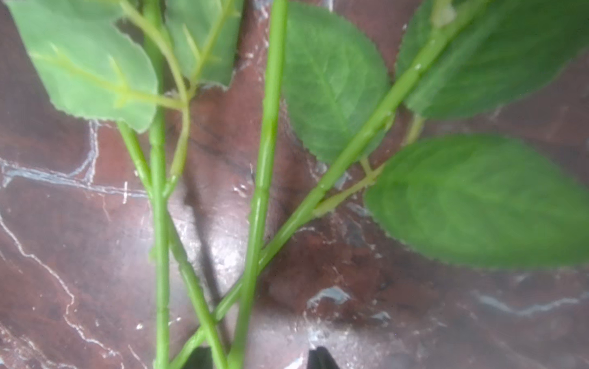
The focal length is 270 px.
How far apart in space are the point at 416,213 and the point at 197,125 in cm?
8.0

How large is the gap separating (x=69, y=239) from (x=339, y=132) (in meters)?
0.129

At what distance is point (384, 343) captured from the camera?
11.2 centimetres

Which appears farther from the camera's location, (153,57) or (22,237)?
(22,237)

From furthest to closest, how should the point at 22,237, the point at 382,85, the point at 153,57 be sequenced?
1. the point at 22,237
2. the point at 382,85
3. the point at 153,57

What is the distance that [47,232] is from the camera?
0.116 meters

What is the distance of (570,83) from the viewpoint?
96 millimetres

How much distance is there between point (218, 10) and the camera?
3.27 inches

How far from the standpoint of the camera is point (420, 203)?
0.079 m

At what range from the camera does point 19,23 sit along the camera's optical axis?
0.214 feet

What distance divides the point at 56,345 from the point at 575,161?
0.231m

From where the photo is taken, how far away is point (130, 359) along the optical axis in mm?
123

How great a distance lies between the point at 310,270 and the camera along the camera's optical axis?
11.0 cm

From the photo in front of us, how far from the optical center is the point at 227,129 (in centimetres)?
10.4

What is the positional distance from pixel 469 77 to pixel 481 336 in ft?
0.284

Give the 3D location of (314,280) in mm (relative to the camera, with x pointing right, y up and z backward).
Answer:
(7, -36, -110)

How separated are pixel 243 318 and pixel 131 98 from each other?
7.8cm

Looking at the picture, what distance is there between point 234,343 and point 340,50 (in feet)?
0.347

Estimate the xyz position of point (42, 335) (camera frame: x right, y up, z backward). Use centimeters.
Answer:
(-13.4, -7.5, -12.5)

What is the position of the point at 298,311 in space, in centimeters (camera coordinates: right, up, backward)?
(0.1, -5.0, -11.3)

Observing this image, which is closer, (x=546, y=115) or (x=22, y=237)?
(x=546, y=115)

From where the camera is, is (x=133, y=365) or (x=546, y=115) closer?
(x=546, y=115)

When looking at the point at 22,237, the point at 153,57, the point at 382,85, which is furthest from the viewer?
the point at 22,237
